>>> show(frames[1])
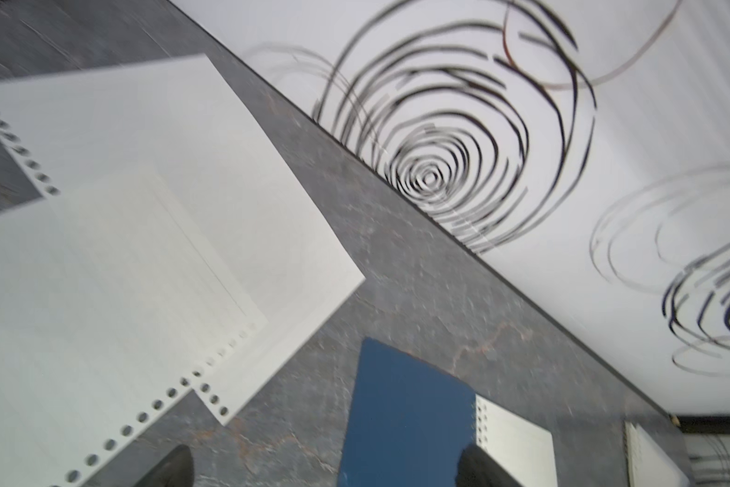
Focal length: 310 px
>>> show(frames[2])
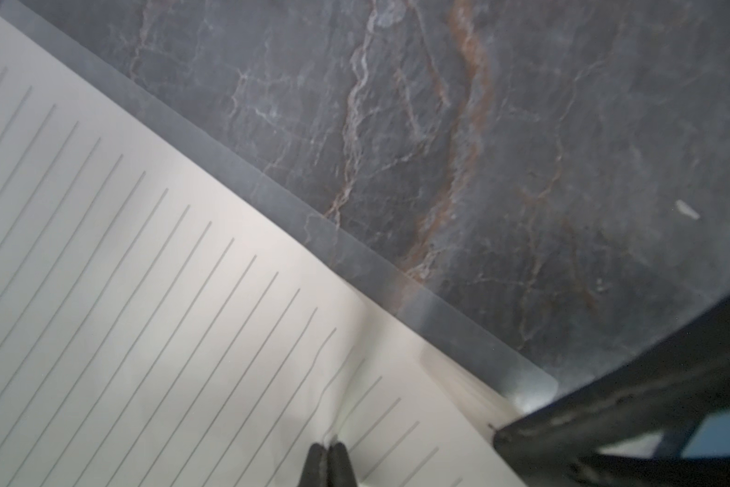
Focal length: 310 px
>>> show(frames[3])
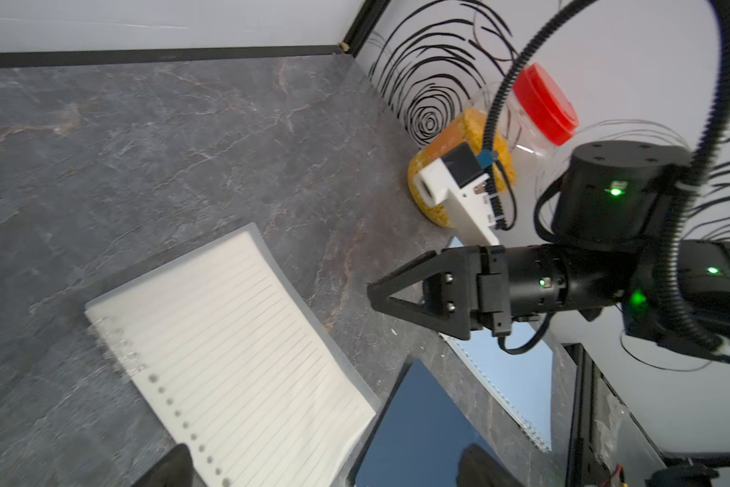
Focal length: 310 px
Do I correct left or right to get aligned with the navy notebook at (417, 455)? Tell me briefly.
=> Confirmed: right.
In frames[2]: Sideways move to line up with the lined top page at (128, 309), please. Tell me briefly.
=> 2.5 inches to the left, approximately.
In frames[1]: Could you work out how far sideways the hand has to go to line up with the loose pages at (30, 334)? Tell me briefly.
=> Estimate: 6.4 inches to the left.
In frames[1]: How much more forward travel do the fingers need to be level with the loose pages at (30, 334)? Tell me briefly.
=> Roughly 3.0 inches.
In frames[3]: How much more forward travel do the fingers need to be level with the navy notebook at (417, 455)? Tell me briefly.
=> 5.6 inches more.
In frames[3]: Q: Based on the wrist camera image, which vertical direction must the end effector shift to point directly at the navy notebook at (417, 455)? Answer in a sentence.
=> Go down to aim at the navy notebook at (417, 455).
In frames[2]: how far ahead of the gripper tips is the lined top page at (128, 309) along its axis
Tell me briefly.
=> 0.8 inches or so.
